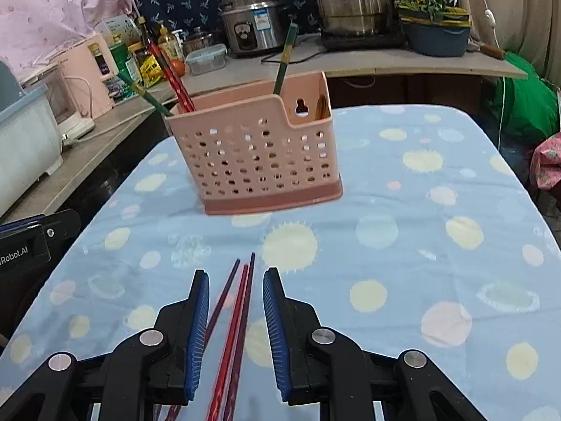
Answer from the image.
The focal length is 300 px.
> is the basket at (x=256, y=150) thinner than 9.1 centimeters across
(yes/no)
No
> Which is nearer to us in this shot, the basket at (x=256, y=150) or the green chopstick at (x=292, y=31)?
The green chopstick
